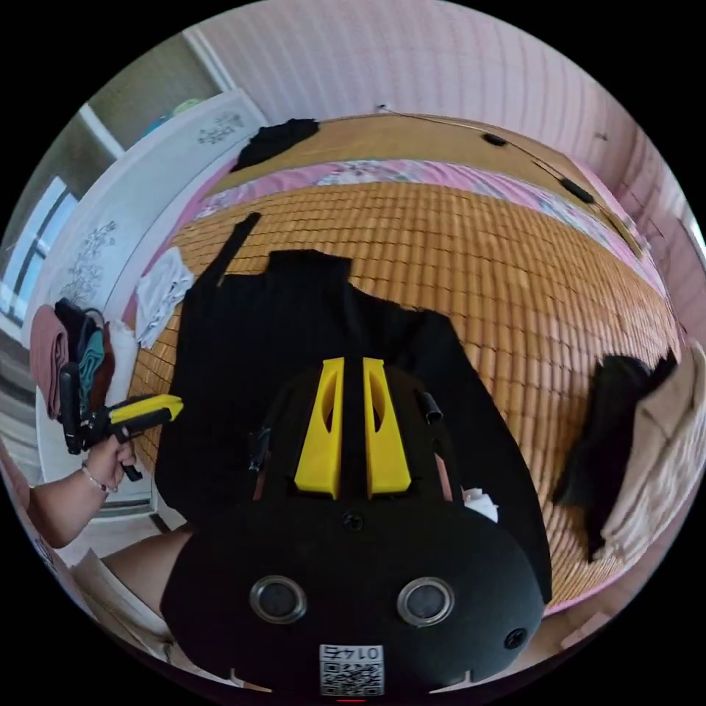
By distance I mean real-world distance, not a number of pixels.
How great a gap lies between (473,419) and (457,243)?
0.262 metres

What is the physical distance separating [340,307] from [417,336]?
109 millimetres

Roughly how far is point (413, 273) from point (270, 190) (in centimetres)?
51.0

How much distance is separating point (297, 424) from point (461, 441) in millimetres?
201

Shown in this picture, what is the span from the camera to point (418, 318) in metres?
0.244

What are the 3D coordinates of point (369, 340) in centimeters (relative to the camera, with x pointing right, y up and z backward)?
(1.9, 2.3, -25.6)

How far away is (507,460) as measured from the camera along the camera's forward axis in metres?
0.182

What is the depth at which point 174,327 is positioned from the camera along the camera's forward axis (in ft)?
1.178

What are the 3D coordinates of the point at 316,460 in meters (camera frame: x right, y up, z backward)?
(-0.013, -0.034, -0.064)

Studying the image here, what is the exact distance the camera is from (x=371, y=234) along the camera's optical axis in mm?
310

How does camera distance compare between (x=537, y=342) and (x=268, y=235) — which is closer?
(x=537, y=342)

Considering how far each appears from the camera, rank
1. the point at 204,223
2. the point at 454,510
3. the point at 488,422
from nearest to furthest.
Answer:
1. the point at 454,510
2. the point at 488,422
3. the point at 204,223

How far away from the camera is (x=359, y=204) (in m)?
0.342

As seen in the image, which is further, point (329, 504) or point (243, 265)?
point (243, 265)

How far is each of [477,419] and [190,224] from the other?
1.013m

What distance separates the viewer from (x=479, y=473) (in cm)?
18.7

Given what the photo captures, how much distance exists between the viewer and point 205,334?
1.006ft

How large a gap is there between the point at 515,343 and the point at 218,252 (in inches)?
24.37

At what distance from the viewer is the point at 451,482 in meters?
0.057

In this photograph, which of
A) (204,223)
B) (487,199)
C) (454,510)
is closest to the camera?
(454,510)

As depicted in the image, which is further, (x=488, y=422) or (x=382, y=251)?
(x=382, y=251)

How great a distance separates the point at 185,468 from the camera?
10.13 inches

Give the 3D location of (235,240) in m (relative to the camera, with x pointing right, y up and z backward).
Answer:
(-0.278, 0.277, -0.391)
